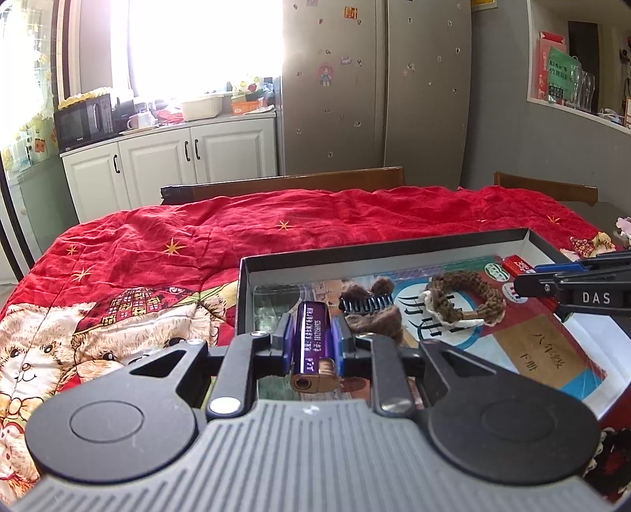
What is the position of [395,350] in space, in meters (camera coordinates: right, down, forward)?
(0.027, 0.033, 0.089)

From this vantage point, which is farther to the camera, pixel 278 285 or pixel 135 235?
pixel 135 235

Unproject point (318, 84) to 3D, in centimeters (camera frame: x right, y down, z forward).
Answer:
(2.4, -67.1, 105.5)

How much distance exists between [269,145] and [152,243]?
1297mm

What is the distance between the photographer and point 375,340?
0.320 feet

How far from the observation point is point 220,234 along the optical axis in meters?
0.33

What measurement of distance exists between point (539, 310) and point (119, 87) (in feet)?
7.38

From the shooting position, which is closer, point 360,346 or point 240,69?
point 360,346

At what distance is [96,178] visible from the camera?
1.37m

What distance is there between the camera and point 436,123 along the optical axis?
1.21 meters

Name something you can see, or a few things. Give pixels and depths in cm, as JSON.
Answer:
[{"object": "purple lighter", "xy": [314, 347], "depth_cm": 11.9}]

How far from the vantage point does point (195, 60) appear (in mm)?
1533

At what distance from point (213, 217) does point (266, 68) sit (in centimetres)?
167.9

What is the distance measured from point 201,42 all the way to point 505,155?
1.91 meters

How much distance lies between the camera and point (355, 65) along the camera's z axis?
40.57 inches

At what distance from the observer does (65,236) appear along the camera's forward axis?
0.34 meters

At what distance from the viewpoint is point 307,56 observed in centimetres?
98.4

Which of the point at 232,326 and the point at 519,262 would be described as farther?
the point at 519,262
